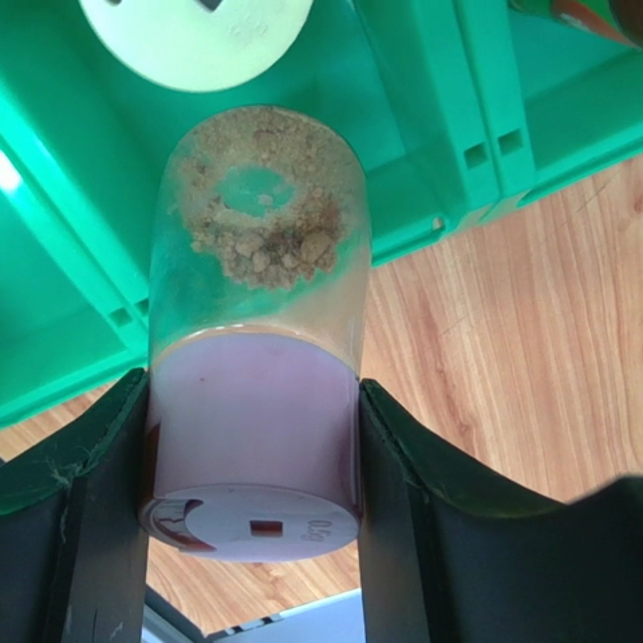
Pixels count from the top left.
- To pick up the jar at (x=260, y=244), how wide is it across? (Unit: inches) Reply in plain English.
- 1.9 inches or so.
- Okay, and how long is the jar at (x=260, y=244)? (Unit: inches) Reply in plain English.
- 4.2 inches end to end.
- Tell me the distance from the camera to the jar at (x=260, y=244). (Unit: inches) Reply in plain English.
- Looks like 4.9 inches.
